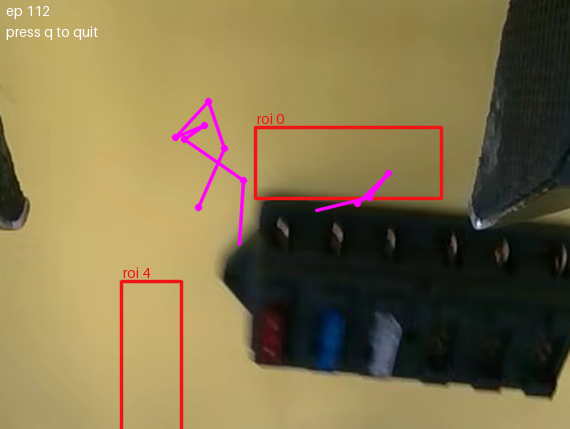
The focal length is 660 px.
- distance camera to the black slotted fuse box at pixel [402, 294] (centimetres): 17
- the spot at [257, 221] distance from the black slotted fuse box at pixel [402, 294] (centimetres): 5
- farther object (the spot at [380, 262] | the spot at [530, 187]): spot at [380, 262]
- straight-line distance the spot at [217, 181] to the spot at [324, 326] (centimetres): 5
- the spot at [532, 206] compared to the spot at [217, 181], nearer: spot at [532, 206]
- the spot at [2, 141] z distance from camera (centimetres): 10
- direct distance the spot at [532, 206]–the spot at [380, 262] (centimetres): 9
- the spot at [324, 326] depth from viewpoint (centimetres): 18
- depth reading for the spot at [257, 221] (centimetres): 19
